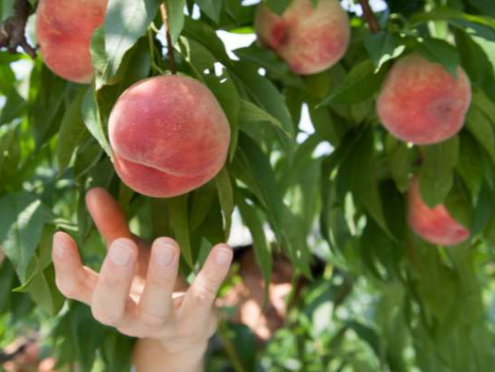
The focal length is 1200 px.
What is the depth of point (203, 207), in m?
0.961
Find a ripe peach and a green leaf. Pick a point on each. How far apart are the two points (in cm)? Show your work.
Ripe peach: at (168, 135), depth ≈ 80.9 cm
Green leaf: at (469, 22), depth ≈ 99.2 cm
Offset in the image plane ≈ 26.6 cm
Depth offset = 99.2 − 80.9 = 18.3 cm
Distance = √(offset in the image plane² + depth offset²) = √(26.6² + 18.3²) = 32.3 cm
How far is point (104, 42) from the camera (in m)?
0.816
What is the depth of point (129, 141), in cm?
80.8
